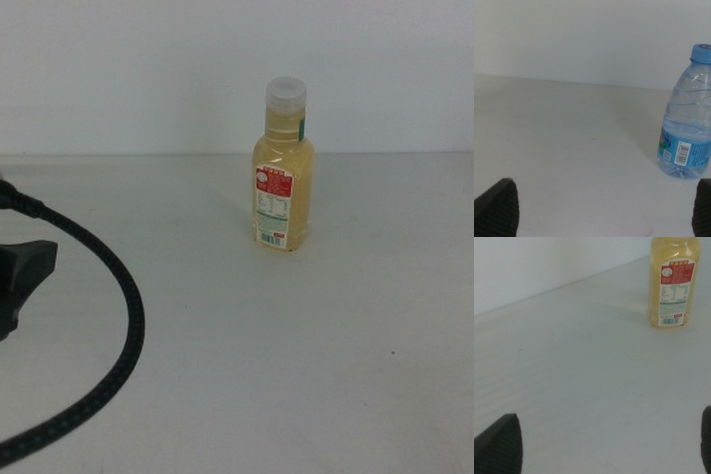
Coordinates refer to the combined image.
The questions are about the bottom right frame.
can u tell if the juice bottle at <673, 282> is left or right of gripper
right
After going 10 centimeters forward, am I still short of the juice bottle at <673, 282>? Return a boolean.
True
